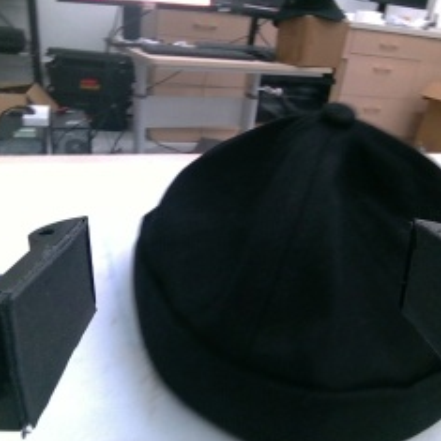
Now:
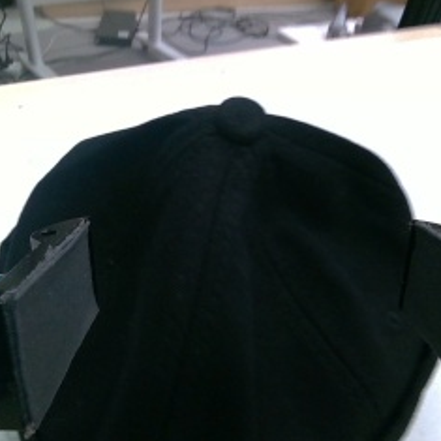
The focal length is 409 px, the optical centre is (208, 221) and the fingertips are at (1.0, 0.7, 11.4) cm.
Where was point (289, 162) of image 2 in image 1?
[372, 151]
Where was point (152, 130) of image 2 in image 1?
[270, 127]
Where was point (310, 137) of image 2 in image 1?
[387, 139]
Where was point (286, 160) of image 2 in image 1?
[369, 149]
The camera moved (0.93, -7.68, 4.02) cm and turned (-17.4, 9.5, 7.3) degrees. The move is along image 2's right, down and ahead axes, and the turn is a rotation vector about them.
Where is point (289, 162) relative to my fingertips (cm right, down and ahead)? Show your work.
Same point in image 1: (372, 151)
Lens distortion: small
Without the rotation = (372, 151) rotated by (17.4, -9.5, -7.3) degrees = (292, 1)
Shift in y = 1 - 162 = -161 px
Pixels from centre = 1 - 221 = -220 px
Depth = (focal length * move down - pixels from centre * move ahead) / shift = (409 * (-7.68) - (-220) * 4.02) / (-161) = (-3141.12 - (-884.4)) / (-161) = -2256.72 / (-161) = 14.0 cm
Right of the camera = (x - centre x) * depth / focal length = (289 - 208) * 14.0 / 409 = 2.8 cm
Down from the camera = (y - centre y) * depth / focal length = (162 - 221) * 14.0 / 409 = -2.0 cm
Offset = (right, down, depth) - fingertips = (2.8, -2.0, 14.0) - (1.0, 0.7, 11.4) = (1.8, -2.7, 2.6) cm
Between the fingers? no
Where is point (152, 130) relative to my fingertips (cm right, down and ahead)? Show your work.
Same point in image 1: (270, 127)
Lens distortion: small
Without the rotation = (270, 127) rotated by (17.4, -9.5, -7.3) degrees = (182, -20)
Shift in y = -20 - 130 = -150 px
Pixels from centre = -20 - 221 = -241 px
Depth = (focal length * move down - pixels from centre * move ahead) / shift = (409 * (-7.68) - (-241) * 4.02) / (-150) = (-3141.12 - (-968.82)) / (-150) = -2172.3 / (-150) = 14.5 cm
Right of the camera = (x - centre x) * depth / focal length = (152 - 208) * 14.5 / 409 = -2.0 cm
Down from the camera = (y - centre y) * depth / focal length = (130 - 221) * 14.5 / 409 = -3.2 cm
Offset = (right, down, depth) - fingertips = (-2.0, -3.2, 14.5) - (1.0, 0.7, 11.4) = (-3.0, -3.9, 3.1) cm
Between the fingers? no
